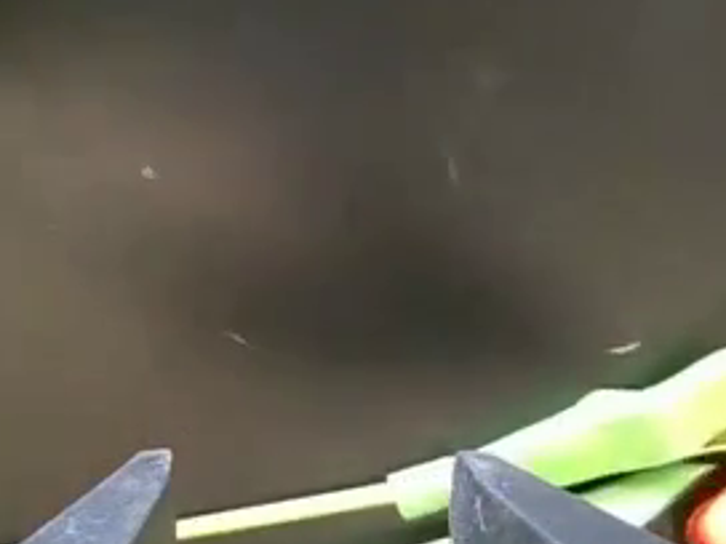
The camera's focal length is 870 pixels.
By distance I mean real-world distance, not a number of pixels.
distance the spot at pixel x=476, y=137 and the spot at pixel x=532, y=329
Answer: 4 cm.
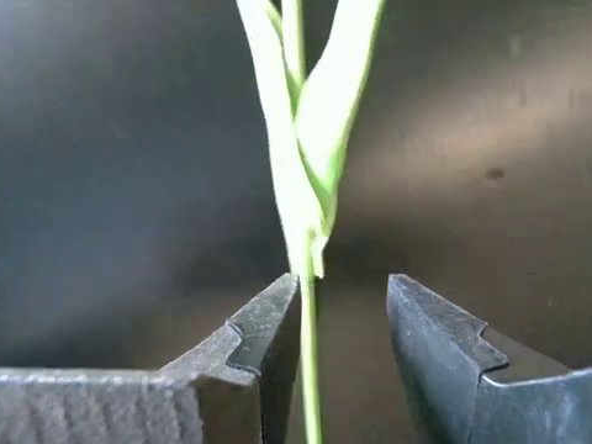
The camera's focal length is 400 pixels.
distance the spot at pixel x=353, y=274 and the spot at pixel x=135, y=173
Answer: 9 cm.
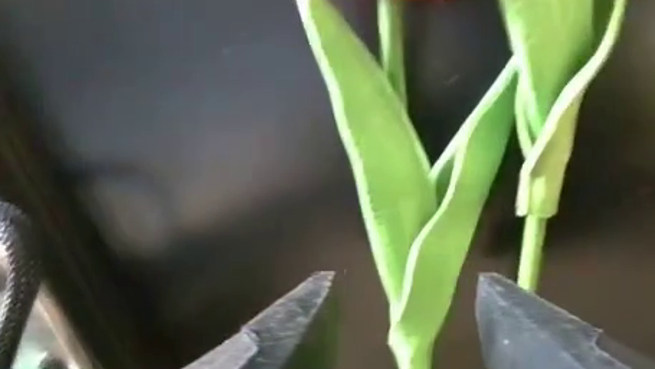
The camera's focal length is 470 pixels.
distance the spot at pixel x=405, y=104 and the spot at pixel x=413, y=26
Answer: 2 cm.
